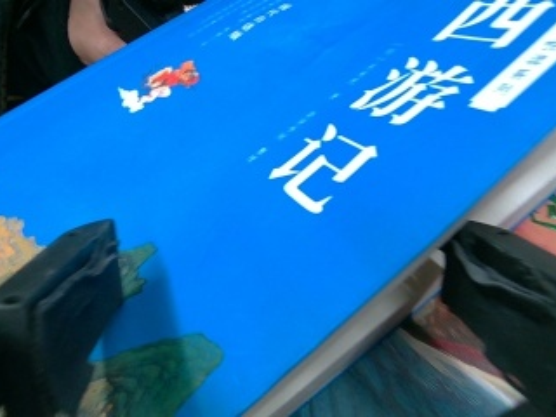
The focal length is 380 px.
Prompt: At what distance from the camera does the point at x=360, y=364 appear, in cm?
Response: Looking through the camera, the point at x=360, y=364 is about 9.7 cm away.

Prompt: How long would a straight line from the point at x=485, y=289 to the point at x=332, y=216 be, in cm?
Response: Going straight from the point at x=485, y=289 to the point at x=332, y=216 covers 3.4 cm.

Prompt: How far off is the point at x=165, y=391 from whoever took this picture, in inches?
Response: The camera is separated from the point at x=165, y=391 by 2.9 in.

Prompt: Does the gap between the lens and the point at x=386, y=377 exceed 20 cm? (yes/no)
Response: no

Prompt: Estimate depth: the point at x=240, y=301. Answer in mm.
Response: The distance between the lens and the point at x=240, y=301 is 83 mm.

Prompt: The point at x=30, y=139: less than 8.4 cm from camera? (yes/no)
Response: no

